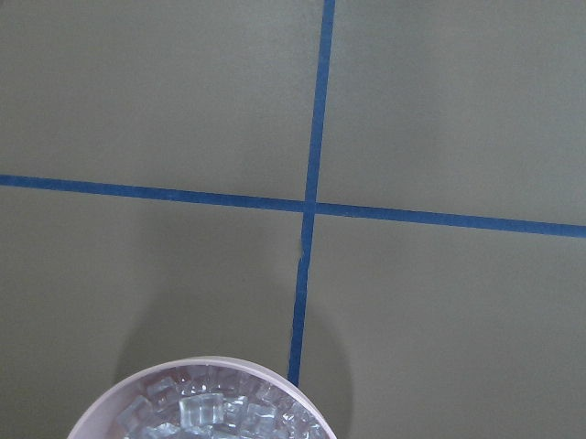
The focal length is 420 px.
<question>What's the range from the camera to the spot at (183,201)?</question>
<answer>About 0.376 m.</answer>
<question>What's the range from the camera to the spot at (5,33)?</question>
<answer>About 0.391 m.</answer>
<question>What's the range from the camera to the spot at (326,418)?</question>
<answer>About 0.361 m.</answer>
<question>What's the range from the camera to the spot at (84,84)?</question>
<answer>About 0.385 m.</answer>
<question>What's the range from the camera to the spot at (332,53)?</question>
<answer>About 0.377 m.</answer>
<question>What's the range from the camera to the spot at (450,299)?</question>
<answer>About 0.362 m.</answer>
